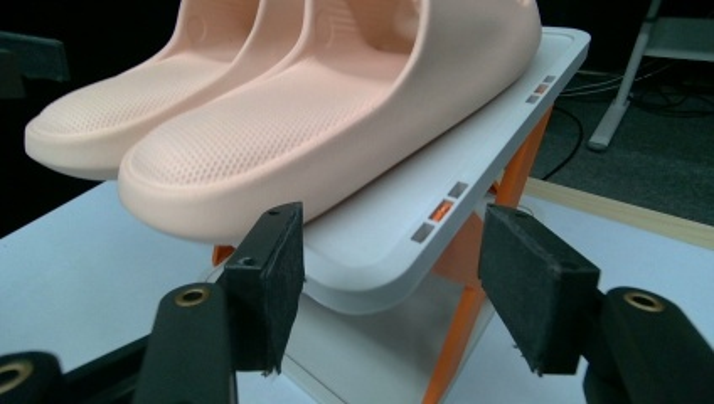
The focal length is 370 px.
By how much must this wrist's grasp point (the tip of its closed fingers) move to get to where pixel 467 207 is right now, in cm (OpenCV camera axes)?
(3.4, -0.4, 3.0)

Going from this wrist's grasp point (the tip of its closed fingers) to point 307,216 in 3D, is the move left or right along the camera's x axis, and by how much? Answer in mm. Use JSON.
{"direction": "left", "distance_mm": 27}

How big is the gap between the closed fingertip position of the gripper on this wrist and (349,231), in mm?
25

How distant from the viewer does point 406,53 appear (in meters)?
0.227

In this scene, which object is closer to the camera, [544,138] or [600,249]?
[600,249]

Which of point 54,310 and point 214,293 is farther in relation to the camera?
point 54,310

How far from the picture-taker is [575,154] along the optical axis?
149.7cm

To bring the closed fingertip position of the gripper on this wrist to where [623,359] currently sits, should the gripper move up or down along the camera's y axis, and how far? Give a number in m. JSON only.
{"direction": "down", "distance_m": 0.017}

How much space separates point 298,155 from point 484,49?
0.111 m

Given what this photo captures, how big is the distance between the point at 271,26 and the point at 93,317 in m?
0.324

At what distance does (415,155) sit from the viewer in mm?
166

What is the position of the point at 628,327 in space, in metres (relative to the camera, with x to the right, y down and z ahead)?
(0.043, 0.020, 0.058)

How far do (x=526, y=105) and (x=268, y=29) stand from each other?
0.481 ft

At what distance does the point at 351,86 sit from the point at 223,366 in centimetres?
14.2

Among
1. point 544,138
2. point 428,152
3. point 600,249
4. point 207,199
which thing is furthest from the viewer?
point 544,138

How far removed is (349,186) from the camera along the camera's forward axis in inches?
5.60

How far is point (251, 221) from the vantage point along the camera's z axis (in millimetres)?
124

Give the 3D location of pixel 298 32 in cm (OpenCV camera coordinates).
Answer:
(-3.4, -10.1, 21.8)

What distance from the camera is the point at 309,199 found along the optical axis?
0.438 ft

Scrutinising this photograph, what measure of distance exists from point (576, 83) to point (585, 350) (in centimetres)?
225.8

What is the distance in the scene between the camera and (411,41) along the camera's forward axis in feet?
0.767

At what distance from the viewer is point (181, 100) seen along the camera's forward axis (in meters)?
0.185

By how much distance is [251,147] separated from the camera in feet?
0.426

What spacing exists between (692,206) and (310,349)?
148.4 cm

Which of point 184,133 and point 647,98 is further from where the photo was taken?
point 647,98

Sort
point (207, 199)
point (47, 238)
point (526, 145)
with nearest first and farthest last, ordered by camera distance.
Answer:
point (207, 199), point (526, 145), point (47, 238)

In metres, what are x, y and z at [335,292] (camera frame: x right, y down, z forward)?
(-0.007, 0.029, 0.116)
